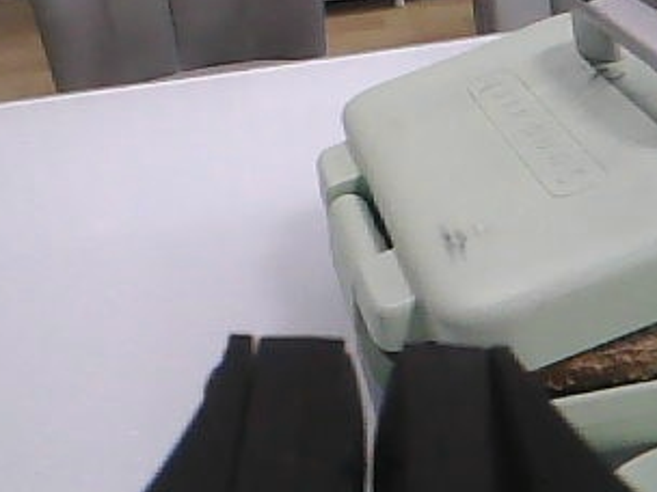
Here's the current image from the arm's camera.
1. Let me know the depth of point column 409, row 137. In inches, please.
Around 21.2 in.
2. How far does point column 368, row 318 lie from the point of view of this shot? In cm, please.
Around 45.4 cm.
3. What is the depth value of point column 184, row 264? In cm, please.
Around 65.8 cm.
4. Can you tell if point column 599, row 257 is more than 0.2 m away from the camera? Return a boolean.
True
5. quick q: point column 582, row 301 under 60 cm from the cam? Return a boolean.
True
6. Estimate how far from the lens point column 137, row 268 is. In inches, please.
Around 25.9 in.
